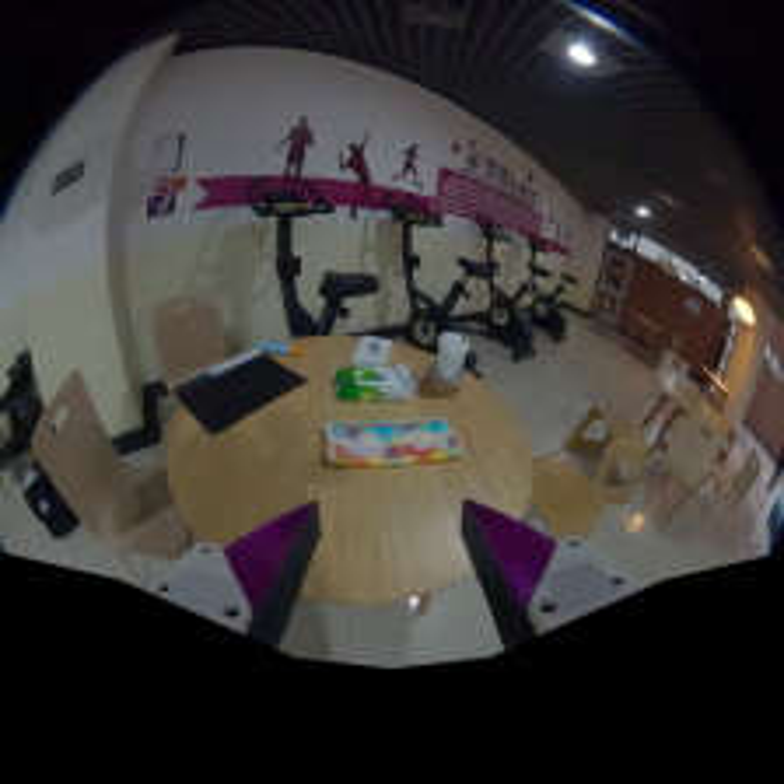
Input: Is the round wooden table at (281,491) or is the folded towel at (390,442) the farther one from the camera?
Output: The folded towel is the more distant one.
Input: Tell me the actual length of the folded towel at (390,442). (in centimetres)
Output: Best guess, 28.4 cm.
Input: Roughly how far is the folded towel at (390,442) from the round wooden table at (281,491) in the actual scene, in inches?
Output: 9.8 in
